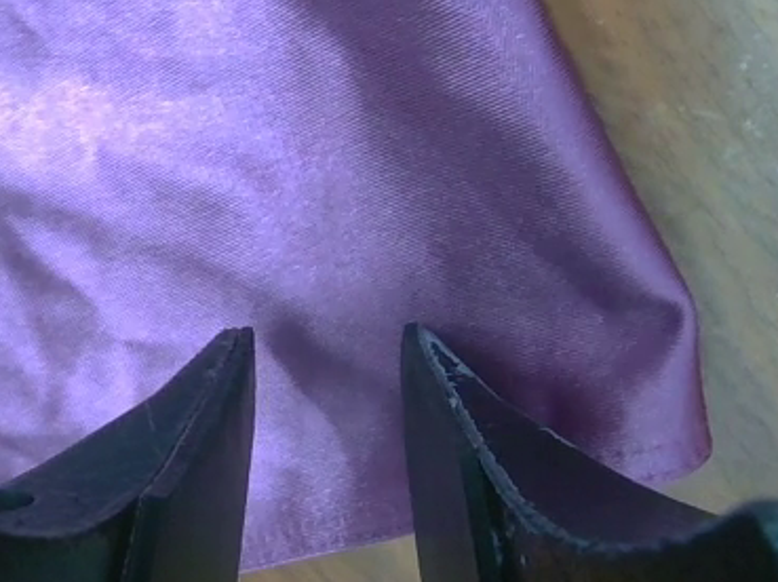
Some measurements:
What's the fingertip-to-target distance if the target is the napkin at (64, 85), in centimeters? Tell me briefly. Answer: Around 6.7cm to the napkin at (64, 85).
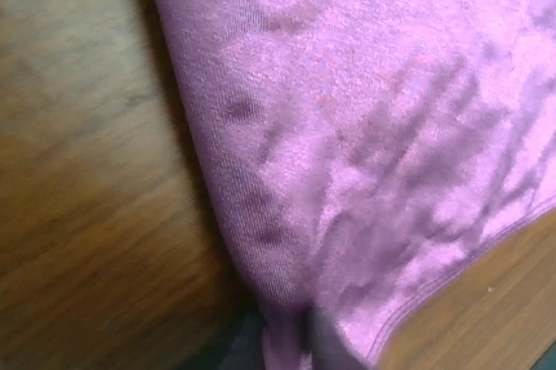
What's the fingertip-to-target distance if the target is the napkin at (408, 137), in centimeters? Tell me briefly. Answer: Around 6.7cm to the napkin at (408, 137).
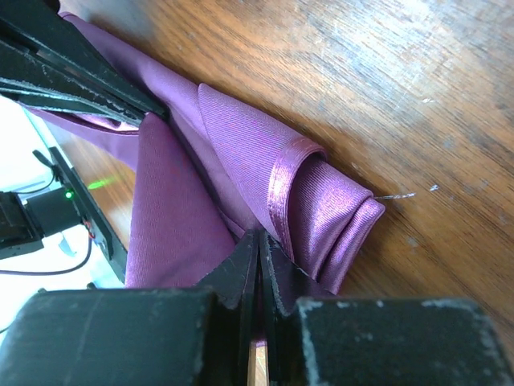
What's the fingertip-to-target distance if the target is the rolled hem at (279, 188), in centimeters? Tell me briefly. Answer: Around 5.2cm to the rolled hem at (279, 188).
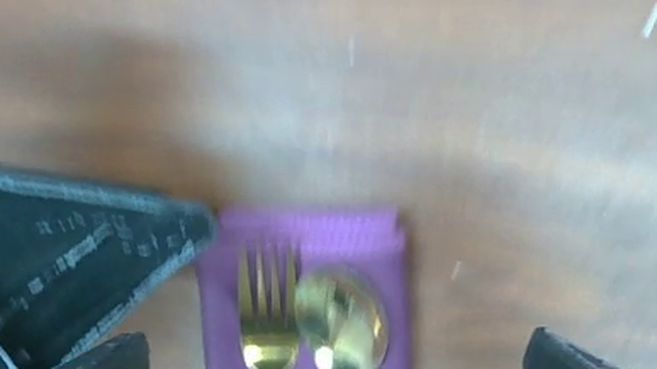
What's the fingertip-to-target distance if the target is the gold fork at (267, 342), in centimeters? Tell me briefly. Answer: Around 12.2cm to the gold fork at (267, 342).
